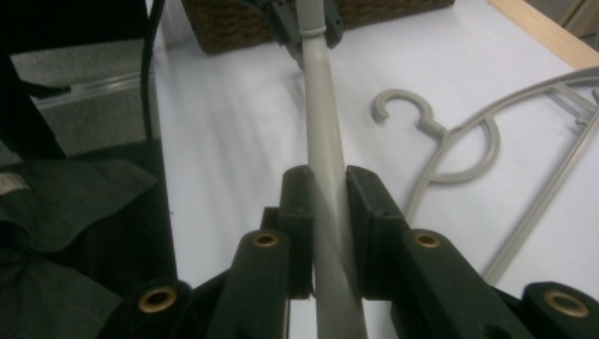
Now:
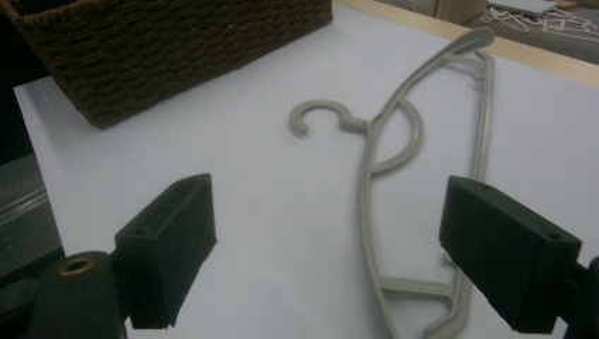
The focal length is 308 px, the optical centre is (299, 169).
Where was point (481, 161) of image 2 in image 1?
[540, 207]
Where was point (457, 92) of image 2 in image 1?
[550, 128]
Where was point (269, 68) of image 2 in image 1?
[370, 40]
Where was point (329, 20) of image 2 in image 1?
[450, 3]
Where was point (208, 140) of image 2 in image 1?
[295, 96]
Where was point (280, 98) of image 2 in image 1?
[372, 76]
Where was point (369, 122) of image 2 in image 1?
[447, 130]
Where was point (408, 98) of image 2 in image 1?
[496, 118]
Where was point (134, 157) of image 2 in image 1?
[230, 91]
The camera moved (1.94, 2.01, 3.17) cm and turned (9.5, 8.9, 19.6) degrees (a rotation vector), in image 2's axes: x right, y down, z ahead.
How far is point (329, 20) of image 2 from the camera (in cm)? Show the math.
Same point in image 1: (450, 3)
Lens distortion: small
With the camera's turn undone = (450, 3) rotated by (-9.5, -8.9, -19.6) degrees = (339, 41)
Shift in y = 41 − 20 = 21 px
Pixels from centre = 41 − 169 = -128 px
Depth = (focal length × move down − pixels from centre × move ahead) / shift = (308 × 2.01 − (-128) × 3.17) / 21 = (619.08 − (-405.76)) / 21 = 1024.84 / 21 = 48.8 cm
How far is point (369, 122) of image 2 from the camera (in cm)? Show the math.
Same point in image 1: (447, 130)
Lens distortion: small
With the camera's turn undone = (447, 130) rotated by (-9.5, -8.9, -19.6) degrees = (379, 145)
Shift in y = 145 − 122 = 23 px
Pixels from centre = 145 − 169 = -24 px
Depth = (focal length × move down − pixels from centre × move ahead) / shift = (308 × 2.01 − (-24) × 3.17) / 23 = (619.08 − (-76.08)) / 23 = 695.16 / 23 = 30.2 cm
